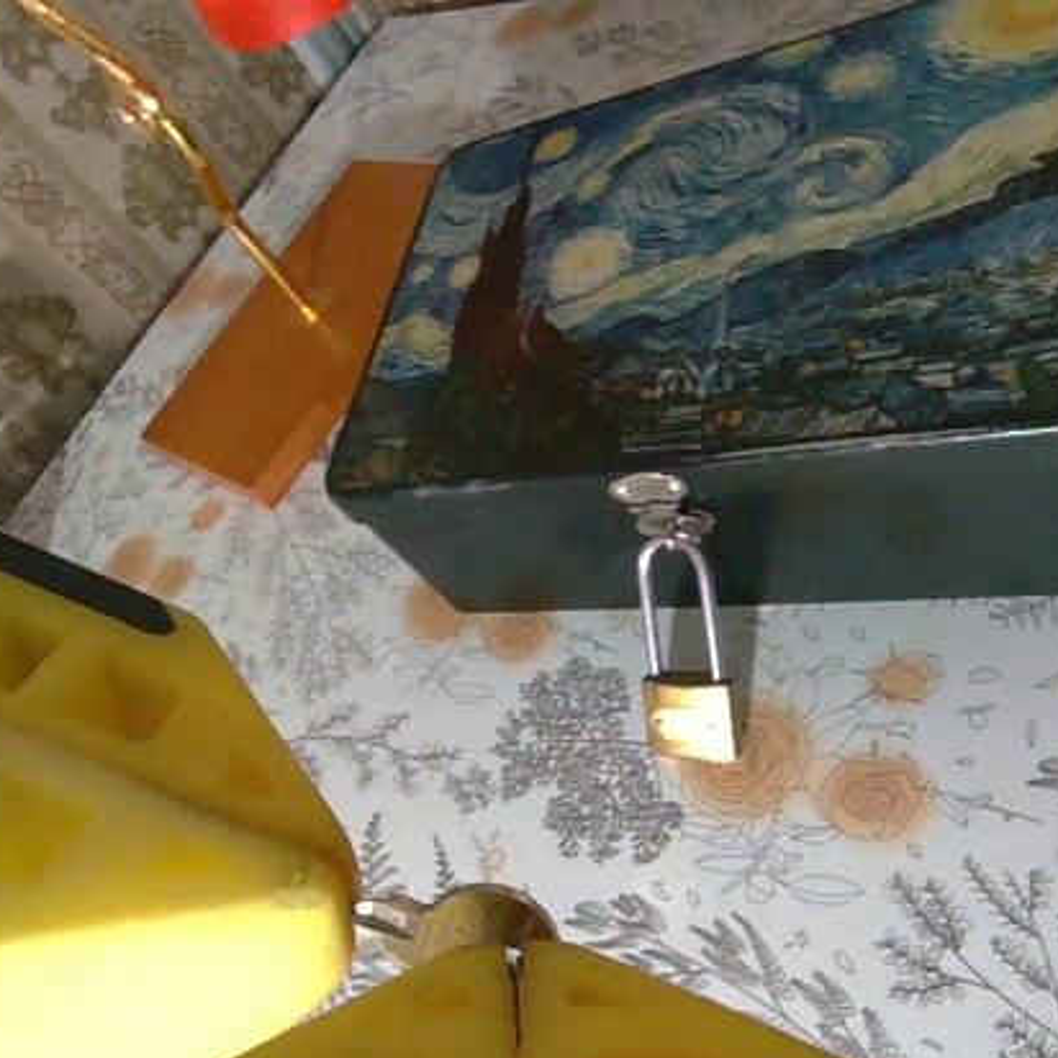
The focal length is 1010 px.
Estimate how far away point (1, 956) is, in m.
0.075
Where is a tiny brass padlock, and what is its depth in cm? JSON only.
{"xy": [692, 717], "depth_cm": 31.4}
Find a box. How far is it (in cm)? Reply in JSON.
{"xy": [812, 281], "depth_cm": 28.7}
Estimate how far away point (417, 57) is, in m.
0.664
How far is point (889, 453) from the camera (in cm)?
25.2
